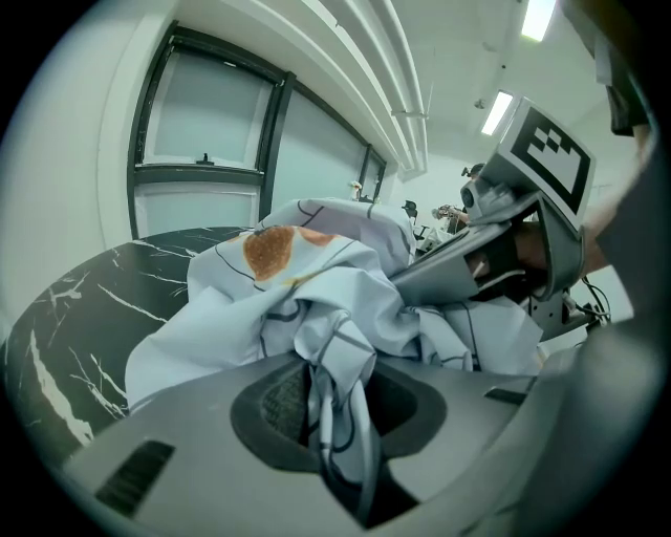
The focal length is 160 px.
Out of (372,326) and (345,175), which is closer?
(372,326)

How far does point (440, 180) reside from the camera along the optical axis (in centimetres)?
298.8

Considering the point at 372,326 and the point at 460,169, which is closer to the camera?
the point at 372,326

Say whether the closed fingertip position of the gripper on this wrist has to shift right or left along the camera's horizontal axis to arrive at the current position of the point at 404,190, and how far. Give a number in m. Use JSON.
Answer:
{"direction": "right", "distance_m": 1.741}

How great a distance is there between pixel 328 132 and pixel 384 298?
191.9cm

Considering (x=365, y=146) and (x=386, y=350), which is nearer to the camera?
(x=386, y=350)

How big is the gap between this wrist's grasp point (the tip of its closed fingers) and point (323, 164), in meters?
1.833

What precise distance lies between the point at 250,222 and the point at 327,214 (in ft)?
4.185

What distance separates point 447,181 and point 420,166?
72.8 cm

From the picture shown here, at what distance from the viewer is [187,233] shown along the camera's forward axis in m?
0.331

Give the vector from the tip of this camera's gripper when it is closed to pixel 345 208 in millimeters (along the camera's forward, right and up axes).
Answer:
(13, 2, 99)

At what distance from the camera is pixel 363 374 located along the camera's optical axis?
7.4cm

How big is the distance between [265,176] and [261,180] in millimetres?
48

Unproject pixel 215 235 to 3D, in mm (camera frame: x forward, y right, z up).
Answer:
(355, -305, 77)

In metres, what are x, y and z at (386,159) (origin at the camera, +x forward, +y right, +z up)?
(2.587, 1.014, 1.986)

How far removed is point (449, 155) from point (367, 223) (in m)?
4.516

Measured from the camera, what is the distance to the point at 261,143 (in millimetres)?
928

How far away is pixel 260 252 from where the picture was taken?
113 millimetres

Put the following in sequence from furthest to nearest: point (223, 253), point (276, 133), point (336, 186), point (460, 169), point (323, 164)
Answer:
point (460, 169)
point (336, 186)
point (323, 164)
point (276, 133)
point (223, 253)

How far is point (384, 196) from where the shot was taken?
9.740 ft

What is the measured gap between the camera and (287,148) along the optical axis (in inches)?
44.07

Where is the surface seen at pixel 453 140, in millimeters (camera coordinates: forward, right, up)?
(2587, 2837, 2939)

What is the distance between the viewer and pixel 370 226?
0.123 m

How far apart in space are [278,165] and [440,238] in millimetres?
2705

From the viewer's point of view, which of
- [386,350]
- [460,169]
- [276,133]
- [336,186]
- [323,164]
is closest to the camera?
[386,350]

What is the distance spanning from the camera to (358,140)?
1828 millimetres
